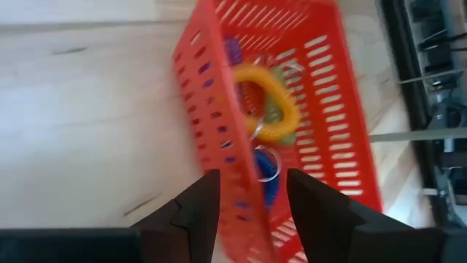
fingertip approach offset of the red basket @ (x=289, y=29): 3.2 in
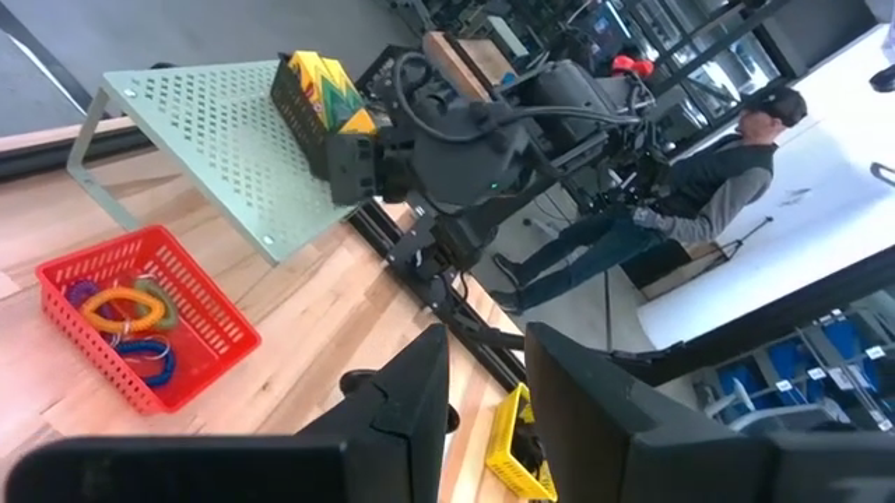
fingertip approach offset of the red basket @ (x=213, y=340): 12.0 in
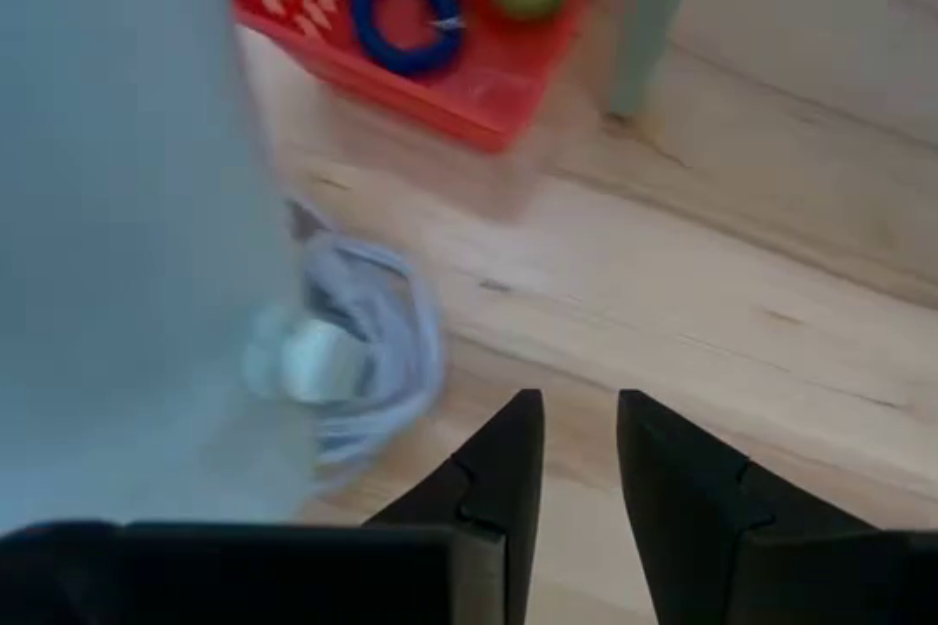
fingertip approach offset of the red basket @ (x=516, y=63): 6.7 in
